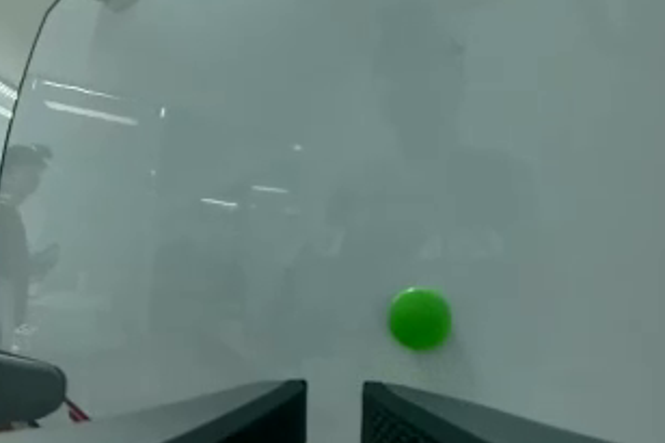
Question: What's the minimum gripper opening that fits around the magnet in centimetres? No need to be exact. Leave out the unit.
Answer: 3

